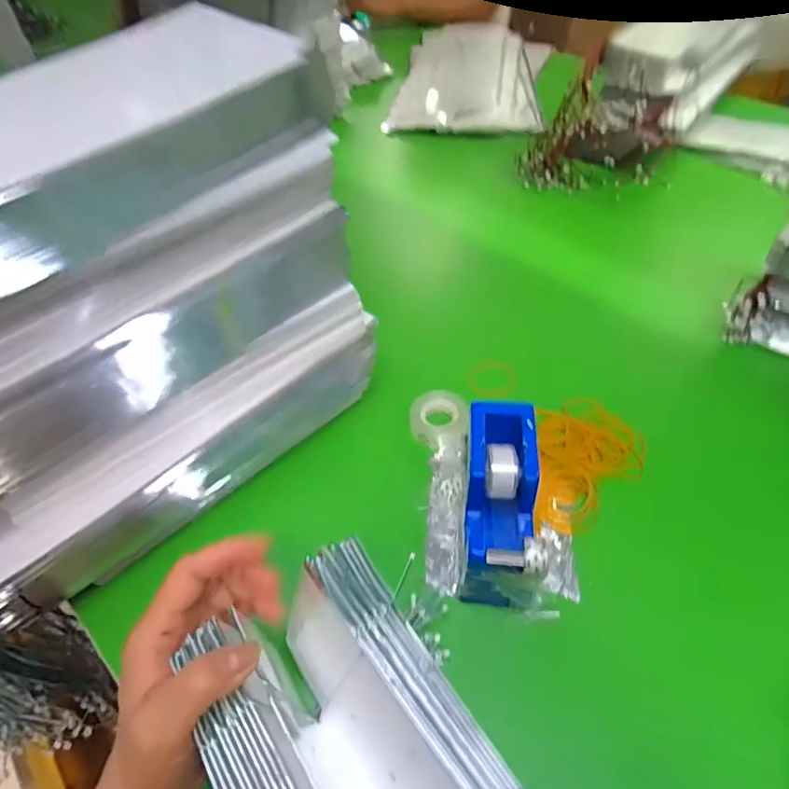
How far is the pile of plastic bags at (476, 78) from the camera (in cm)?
94.0
